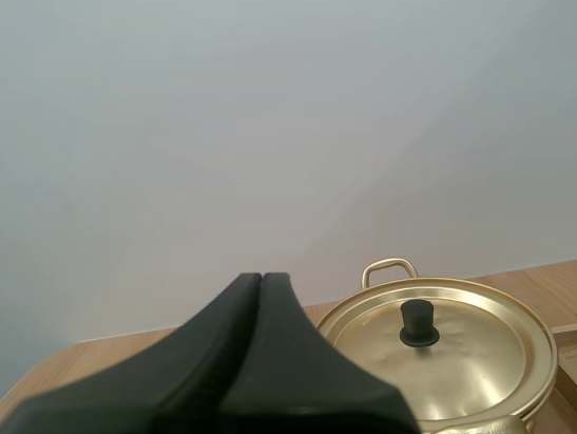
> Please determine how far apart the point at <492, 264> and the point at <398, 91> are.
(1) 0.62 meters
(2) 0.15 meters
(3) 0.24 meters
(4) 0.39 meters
(3)
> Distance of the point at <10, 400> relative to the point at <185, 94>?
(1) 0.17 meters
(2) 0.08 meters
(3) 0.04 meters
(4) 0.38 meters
(4)
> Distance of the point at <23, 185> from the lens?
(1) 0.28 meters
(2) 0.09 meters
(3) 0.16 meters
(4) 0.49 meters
(4)
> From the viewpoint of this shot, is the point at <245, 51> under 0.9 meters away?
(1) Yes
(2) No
(1)
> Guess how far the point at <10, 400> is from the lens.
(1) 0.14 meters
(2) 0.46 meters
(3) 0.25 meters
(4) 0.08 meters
(2)
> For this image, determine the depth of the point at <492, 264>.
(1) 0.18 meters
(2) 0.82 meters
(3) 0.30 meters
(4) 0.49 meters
(4)
